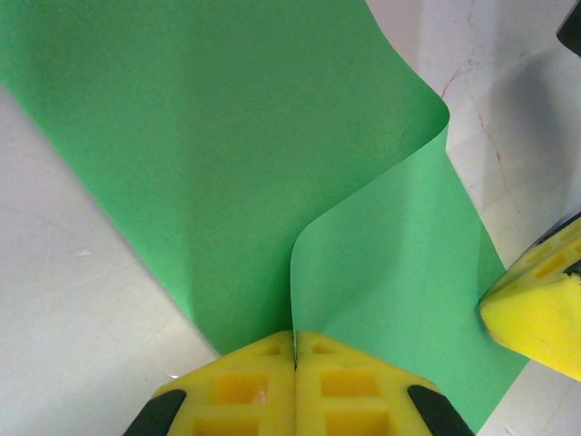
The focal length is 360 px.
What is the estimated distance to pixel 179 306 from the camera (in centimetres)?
8.8

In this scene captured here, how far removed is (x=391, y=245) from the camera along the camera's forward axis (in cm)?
11.1

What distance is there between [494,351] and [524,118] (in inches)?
3.60

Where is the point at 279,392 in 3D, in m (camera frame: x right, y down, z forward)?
(-0.002, 0.031, 0.063)

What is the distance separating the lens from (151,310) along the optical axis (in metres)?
0.085

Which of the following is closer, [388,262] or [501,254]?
[388,262]

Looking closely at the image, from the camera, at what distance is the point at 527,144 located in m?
0.143

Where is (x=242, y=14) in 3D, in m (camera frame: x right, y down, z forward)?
(-0.013, -0.055, 0.096)

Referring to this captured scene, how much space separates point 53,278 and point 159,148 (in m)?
0.037

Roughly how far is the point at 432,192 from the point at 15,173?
0.377 ft

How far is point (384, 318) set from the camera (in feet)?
0.360

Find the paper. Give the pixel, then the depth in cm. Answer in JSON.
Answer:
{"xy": [227, 154], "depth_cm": 9.3}

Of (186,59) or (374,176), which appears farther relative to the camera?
(374,176)

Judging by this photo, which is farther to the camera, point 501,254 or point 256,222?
point 501,254

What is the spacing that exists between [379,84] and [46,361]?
0.115 metres

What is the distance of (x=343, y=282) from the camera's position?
0.104 metres

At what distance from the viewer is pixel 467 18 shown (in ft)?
0.428

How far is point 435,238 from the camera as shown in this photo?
0.119 metres
